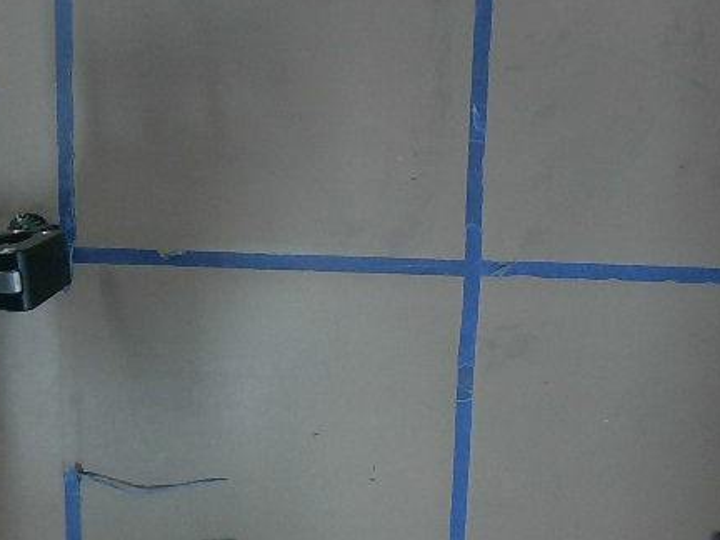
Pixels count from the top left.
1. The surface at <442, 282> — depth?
47.6 cm.
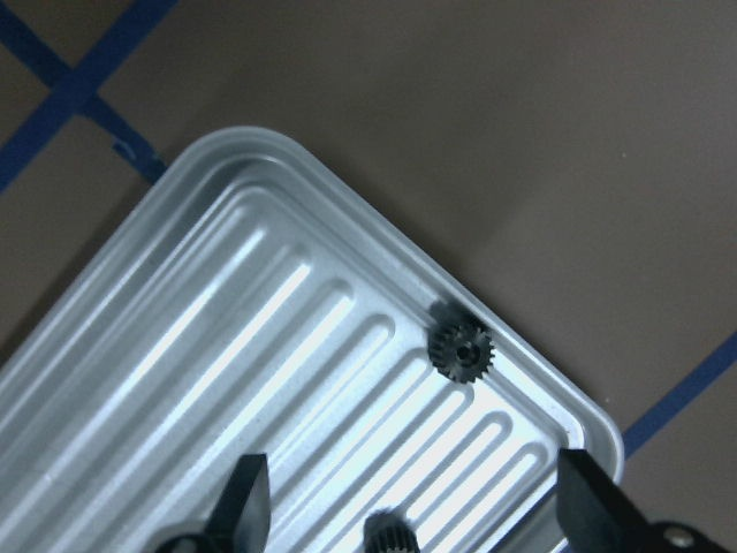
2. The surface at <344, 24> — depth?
17.9 cm.
